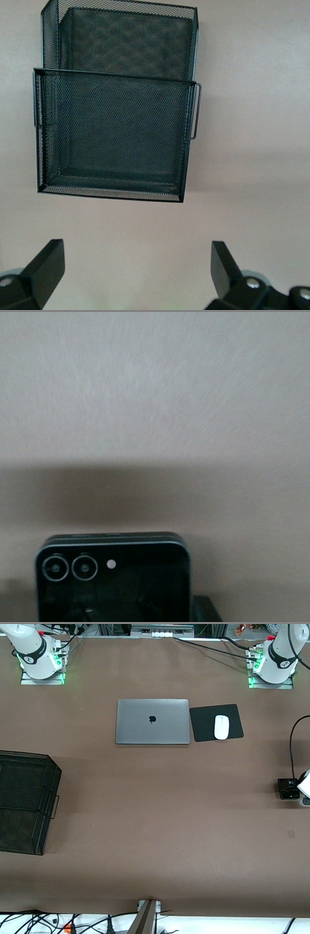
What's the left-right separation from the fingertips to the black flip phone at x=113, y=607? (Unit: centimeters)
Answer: right: 1.0cm
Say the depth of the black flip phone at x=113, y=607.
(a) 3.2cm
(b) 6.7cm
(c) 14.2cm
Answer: c
